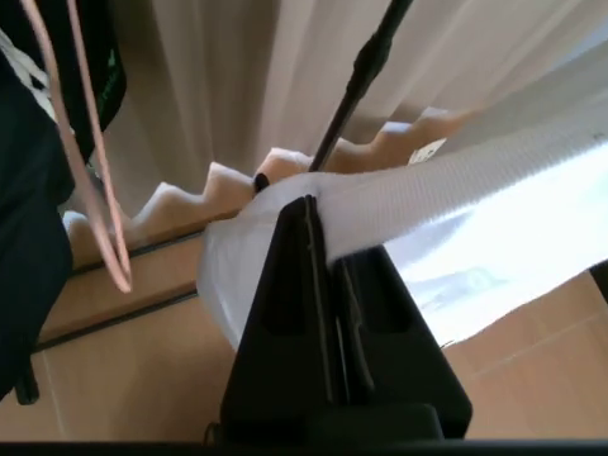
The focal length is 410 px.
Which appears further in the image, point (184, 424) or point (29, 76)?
point (184, 424)

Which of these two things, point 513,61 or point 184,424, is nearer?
point 184,424

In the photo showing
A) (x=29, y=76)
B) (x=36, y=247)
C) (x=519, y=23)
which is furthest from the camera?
(x=519, y=23)

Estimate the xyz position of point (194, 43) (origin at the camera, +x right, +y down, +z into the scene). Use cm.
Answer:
(-19.9, -33.5, 74.3)

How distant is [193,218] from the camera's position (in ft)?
4.149

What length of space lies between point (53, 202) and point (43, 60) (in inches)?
8.05

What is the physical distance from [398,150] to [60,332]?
1.201m

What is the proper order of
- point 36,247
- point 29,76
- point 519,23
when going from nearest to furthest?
point 29,76, point 36,247, point 519,23

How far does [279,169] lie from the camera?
4.456ft

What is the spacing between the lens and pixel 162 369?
1114mm

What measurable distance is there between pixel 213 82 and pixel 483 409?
1174 mm

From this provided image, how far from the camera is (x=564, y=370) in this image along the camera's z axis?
133.2cm

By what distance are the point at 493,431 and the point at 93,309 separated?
1199 millimetres

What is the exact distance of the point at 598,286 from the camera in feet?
4.742

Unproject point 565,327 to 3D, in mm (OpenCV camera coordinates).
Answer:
(858, 326, 1385)

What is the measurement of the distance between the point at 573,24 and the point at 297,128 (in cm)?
81.7

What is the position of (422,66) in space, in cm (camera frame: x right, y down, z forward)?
(29.1, -39.9, 103.1)

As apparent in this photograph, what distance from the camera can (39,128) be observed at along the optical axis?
400 mm

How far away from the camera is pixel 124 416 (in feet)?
3.468

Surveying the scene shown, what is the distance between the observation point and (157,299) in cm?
116.6

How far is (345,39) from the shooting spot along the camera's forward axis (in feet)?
2.881

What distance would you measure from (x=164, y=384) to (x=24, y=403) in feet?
1.117

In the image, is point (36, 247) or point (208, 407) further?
point (208, 407)
